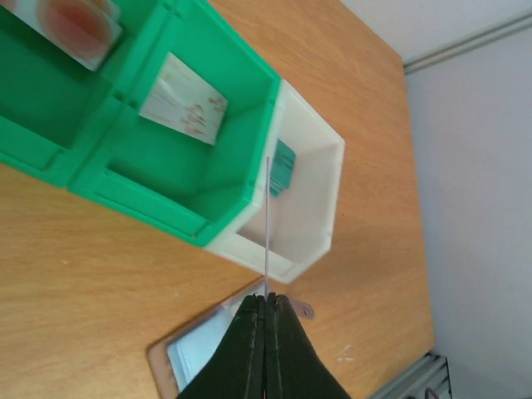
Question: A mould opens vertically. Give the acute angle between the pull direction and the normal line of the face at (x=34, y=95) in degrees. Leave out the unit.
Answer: 1

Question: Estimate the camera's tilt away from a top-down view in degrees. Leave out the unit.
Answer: 46

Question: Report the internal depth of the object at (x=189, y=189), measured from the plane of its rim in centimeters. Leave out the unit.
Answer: 7.7

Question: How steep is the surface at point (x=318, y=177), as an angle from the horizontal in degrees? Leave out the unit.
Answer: 90

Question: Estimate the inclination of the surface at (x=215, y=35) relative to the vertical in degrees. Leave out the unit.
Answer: 5

